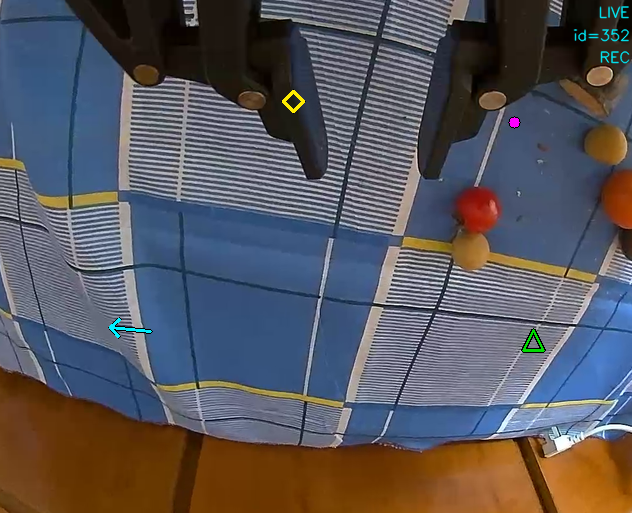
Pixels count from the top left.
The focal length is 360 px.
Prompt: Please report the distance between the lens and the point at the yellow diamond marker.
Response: 3.2 inches

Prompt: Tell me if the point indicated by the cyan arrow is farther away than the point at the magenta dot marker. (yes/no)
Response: yes

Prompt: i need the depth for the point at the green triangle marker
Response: 9.9 inches

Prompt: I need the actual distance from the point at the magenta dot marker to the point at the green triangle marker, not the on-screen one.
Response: 7.1 inches

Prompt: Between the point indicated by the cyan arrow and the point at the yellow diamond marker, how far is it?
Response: 9.5 inches

